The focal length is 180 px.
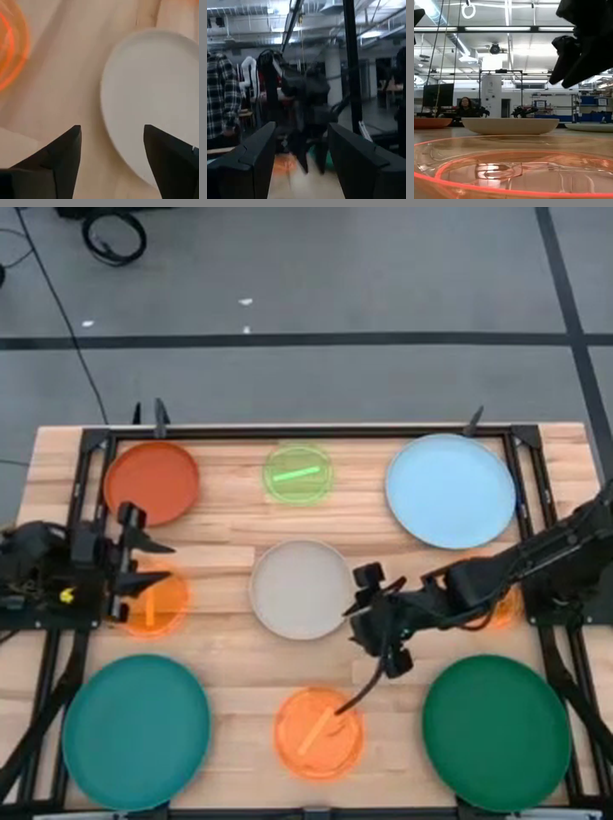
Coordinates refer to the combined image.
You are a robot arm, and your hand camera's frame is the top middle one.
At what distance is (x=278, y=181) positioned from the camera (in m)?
0.548

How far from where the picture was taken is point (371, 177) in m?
0.065

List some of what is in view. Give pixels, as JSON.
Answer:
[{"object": "plaid shirt", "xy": [208, 96]}]

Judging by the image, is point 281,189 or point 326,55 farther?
point 326,55

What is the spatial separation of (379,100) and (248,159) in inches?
227.60

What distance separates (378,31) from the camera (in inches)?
199.73

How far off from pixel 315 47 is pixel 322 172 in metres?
5.047

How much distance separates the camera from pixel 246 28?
4.640 meters

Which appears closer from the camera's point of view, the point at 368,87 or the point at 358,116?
the point at 358,116

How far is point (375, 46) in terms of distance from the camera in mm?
5324

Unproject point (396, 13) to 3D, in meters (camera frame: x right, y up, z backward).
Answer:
(2.359, 2.276, -4.940)

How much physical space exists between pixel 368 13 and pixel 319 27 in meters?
1.290

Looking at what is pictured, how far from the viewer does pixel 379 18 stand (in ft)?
16.262

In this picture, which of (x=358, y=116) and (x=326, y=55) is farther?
(x=326, y=55)

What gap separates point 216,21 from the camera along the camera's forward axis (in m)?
4.460

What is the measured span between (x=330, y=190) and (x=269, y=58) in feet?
1.570

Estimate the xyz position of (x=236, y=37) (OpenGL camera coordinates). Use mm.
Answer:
(-1950, 1734, -4818)

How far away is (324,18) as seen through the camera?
503.1 centimetres
